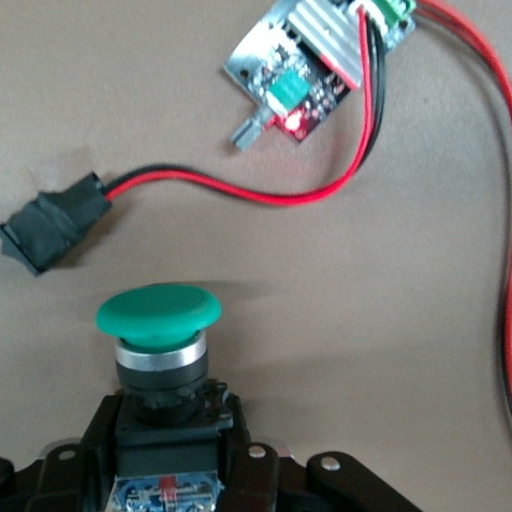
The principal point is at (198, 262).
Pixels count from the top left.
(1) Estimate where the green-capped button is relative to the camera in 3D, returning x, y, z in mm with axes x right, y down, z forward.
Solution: (-11, 16, 122)
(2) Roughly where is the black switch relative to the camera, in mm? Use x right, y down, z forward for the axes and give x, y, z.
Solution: (-45, -12, 134)
